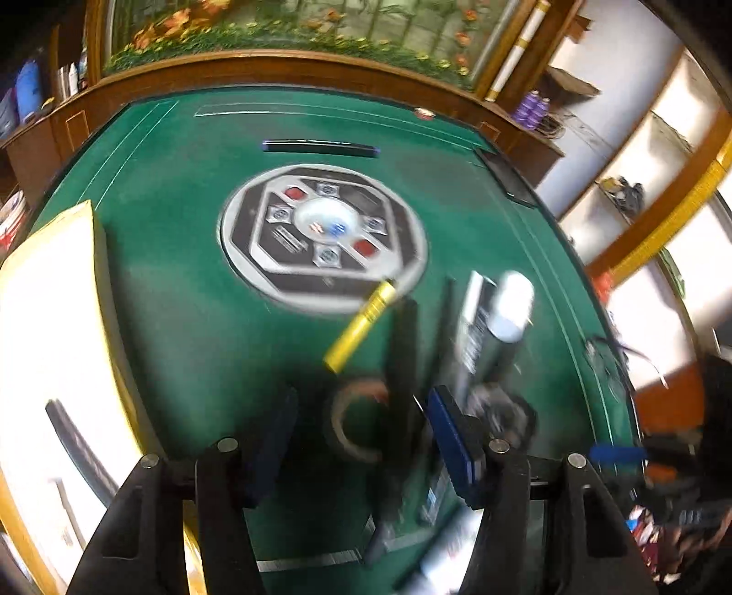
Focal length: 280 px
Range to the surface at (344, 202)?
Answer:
27.0 cm
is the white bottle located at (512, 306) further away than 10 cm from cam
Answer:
Yes
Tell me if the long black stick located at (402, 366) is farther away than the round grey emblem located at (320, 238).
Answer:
No
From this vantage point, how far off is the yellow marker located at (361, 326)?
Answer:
20.0 cm
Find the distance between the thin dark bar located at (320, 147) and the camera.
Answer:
30.3 cm
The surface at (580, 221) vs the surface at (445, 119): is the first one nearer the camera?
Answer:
No
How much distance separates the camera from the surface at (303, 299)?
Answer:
20.6 cm
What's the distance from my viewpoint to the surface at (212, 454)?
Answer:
6.7 cm
